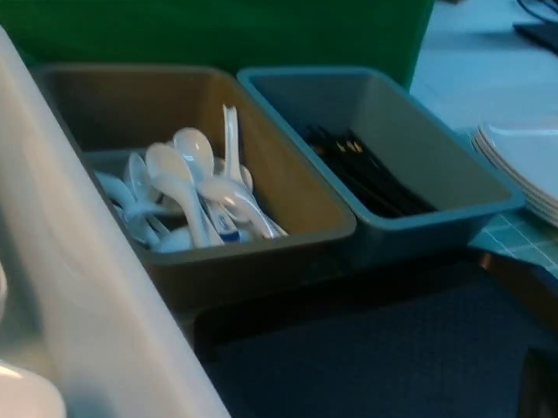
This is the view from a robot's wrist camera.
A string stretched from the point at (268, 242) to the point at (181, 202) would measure 5 in.
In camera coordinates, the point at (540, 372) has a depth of 4 in.
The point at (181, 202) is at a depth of 27 in.
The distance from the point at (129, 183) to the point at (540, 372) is 25 in.
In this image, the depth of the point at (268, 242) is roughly 24 in.
